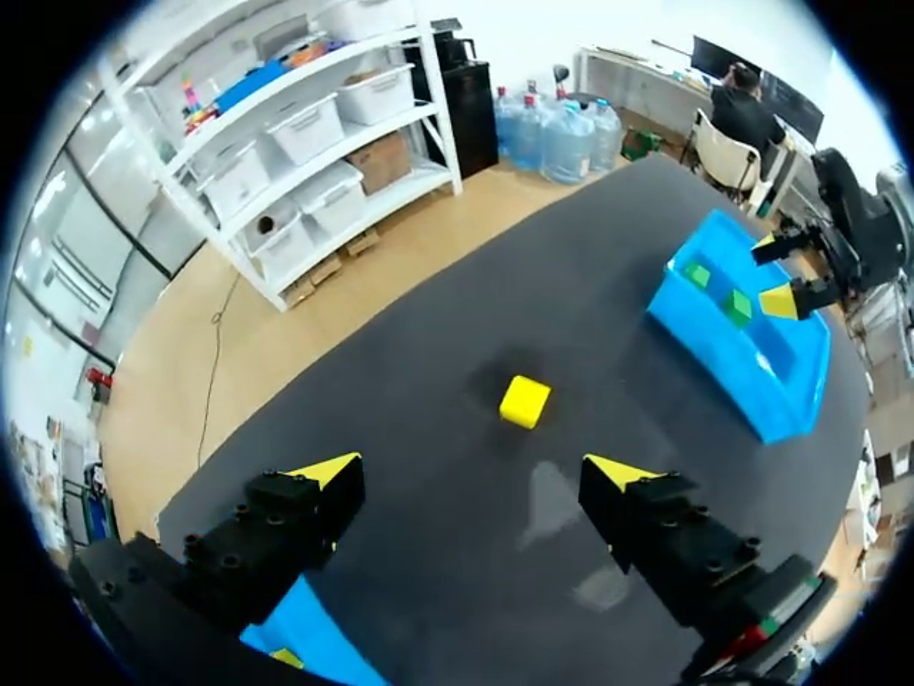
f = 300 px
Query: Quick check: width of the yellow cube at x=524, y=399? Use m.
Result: Looks like 0.031 m.
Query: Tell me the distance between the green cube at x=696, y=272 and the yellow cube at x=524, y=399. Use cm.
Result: 24.3 cm
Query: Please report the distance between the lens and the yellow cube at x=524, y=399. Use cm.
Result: That's 23.2 cm.
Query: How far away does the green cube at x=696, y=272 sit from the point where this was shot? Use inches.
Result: 10.1 in or so.
